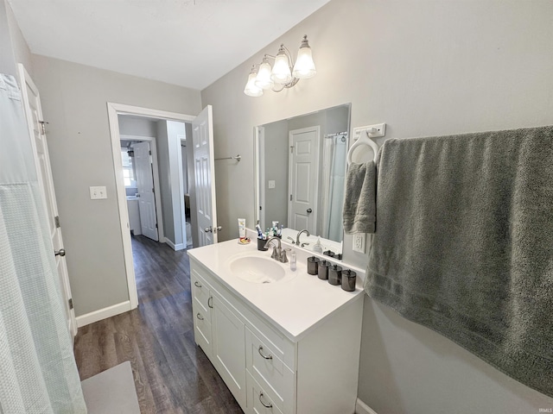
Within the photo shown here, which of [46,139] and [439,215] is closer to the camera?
[439,215]

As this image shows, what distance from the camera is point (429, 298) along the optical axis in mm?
881

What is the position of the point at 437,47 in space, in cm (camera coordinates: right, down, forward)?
(64, -63, 88)

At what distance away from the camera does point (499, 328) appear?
28.4 inches

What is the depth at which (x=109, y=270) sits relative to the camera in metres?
2.16

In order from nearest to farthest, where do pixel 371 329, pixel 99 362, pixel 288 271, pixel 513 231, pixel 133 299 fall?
pixel 513 231
pixel 371 329
pixel 288 271
pixel 99 362
pixel 133 299

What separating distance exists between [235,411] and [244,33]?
239 cm

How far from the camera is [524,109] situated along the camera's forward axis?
2.36 feet

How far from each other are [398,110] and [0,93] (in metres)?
1.56

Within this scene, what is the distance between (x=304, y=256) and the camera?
4.91 feet

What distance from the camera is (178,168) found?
3.83m

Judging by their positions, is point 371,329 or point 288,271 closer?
point 371,329

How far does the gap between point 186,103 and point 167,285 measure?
7.20 ft

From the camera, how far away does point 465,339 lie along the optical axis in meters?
0.79

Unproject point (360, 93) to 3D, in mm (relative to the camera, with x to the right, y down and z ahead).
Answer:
(427, -576, 1121)

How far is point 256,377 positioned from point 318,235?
2.81 ft

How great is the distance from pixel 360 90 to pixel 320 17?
0.52 metres

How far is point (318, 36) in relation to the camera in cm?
127

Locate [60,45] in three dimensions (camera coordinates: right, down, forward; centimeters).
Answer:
(-155, -117, 159)

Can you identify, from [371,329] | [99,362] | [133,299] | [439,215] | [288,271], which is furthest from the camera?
[133,299]

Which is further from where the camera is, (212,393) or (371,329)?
(212,393)

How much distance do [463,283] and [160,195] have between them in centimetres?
449

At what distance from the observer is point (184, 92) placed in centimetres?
242
